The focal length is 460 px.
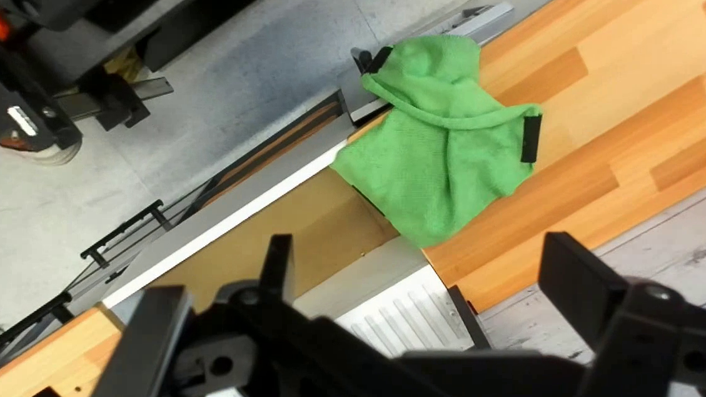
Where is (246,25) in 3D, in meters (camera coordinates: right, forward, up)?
(-0.226, 0.966, 0.365)

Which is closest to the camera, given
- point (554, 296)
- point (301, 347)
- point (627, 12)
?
point (301, 347)

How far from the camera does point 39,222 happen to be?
1.09 metres

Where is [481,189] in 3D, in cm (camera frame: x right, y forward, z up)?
(12.3, 44.4, 0.9)

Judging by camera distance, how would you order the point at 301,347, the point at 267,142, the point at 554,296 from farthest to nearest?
1. the point at 267,142
2. the point at 554,296
3. the point at 301,347

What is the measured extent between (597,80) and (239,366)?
42.5 centimetres

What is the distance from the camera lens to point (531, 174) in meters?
0.44

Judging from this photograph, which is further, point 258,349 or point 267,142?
point 267,142

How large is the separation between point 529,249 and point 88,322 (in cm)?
48.8

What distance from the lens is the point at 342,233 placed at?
0.59 meters

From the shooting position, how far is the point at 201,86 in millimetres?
1002

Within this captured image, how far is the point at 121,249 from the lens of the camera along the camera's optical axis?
94.8cm

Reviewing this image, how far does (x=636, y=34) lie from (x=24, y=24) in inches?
18.62

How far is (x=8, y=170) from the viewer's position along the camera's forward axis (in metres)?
1.05

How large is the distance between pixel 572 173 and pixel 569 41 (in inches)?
4.88

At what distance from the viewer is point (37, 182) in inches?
41.66

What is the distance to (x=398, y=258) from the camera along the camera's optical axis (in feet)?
1.78

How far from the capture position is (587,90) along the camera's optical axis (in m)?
0.42

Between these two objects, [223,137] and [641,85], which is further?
[223,137]

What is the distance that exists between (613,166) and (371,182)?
0.775ft

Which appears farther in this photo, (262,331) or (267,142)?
(267,142)

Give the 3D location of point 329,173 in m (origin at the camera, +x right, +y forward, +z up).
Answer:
(-0.029, 0.558, 0.030)

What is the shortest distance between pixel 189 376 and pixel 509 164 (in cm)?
38.0
